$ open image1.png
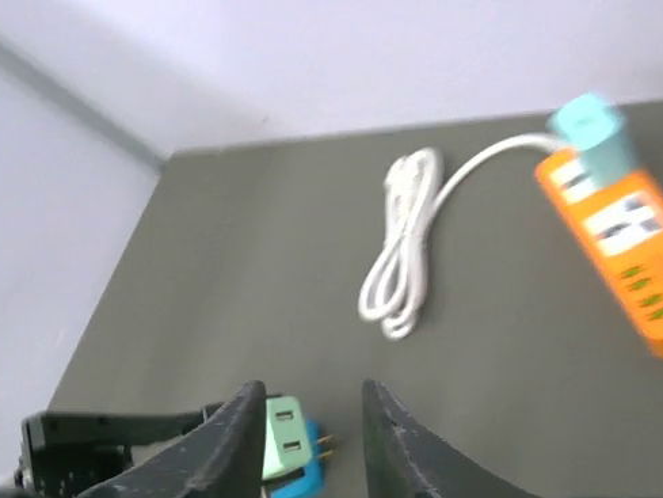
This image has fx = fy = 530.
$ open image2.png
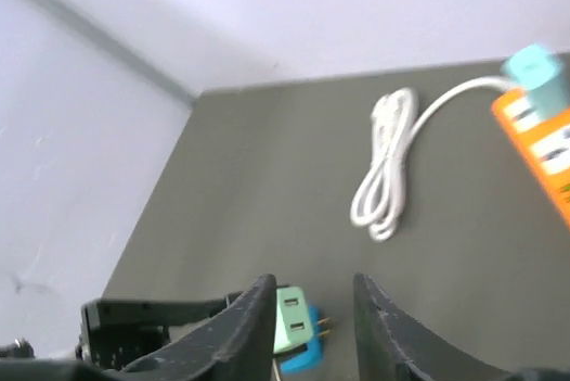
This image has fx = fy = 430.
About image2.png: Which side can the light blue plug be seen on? right
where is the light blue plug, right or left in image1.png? right
